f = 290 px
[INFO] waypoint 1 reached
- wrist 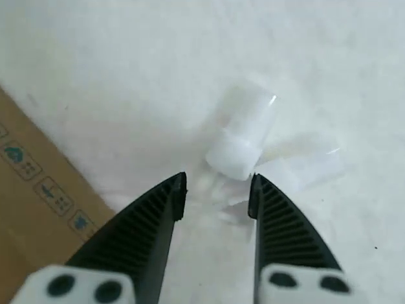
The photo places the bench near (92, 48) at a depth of 159 millimetres.
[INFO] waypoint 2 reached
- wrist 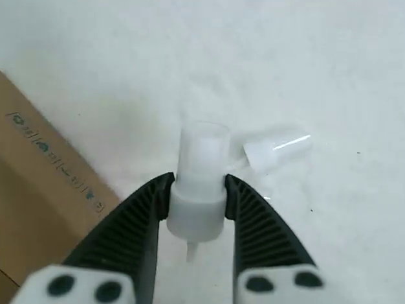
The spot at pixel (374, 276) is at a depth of 225 millimetres.
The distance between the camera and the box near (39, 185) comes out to 180 millimetres.
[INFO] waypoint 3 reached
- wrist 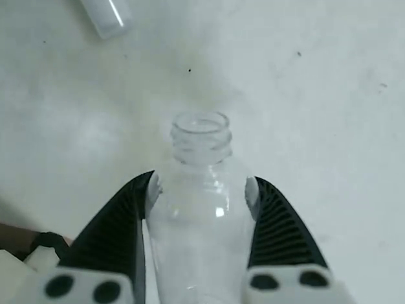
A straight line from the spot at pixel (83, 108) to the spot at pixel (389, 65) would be 161 millimetres long.
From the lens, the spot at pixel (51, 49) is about 153 millimetres away.
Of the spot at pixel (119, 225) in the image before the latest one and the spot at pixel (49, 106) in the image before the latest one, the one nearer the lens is the spot at pixel (119, 225) in the image before the latest one.
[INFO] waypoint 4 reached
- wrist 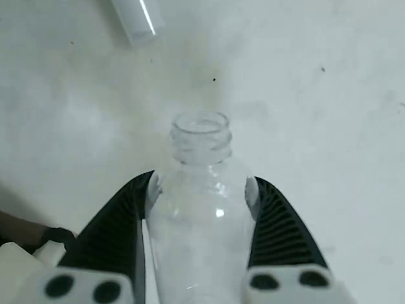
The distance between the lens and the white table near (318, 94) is 149 millimetres.
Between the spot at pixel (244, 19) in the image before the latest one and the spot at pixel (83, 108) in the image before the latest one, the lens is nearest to the spot at pixel (244, 19) in the image before the latest one.
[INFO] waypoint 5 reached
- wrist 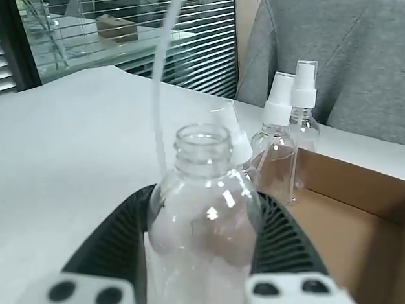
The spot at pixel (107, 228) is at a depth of 100 millimetres.
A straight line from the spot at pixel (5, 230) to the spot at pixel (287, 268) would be 326 millimetres long.
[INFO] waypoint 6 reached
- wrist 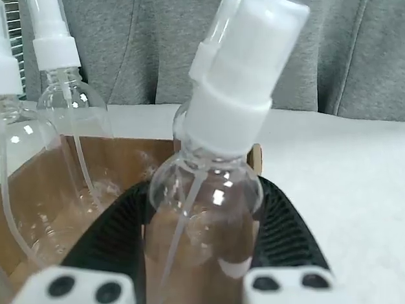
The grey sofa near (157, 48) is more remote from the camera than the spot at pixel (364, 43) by 47 millimetres.
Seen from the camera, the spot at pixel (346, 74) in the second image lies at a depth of 189 millimetres.
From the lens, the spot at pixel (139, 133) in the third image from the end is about 168 millimetres away.
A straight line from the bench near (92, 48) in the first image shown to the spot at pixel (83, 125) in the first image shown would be 43 millimetres long.
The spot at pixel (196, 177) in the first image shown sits 174 millimetres from the camera.
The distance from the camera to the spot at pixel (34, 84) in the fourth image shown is 162 millimetres.
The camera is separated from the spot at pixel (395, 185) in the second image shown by 207 millimetres.
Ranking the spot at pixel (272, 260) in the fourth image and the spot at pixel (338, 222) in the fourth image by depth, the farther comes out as the spot at pixel (338, 222) in the fourth image.
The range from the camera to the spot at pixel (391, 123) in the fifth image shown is 397 millimetres.
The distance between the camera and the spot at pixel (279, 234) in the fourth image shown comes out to 94 millimetres.
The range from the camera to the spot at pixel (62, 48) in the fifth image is 722 millimetres.
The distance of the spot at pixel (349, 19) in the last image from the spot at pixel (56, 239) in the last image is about 326 millimetres.
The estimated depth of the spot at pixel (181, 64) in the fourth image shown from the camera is 150 millimetres.
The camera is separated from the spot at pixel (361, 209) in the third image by 177 millimetres.
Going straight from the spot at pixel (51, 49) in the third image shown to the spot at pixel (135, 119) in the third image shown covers 54 millimetres.
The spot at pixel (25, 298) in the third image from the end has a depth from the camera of 69 millimetres.
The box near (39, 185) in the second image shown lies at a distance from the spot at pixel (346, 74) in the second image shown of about 205 millimetres.
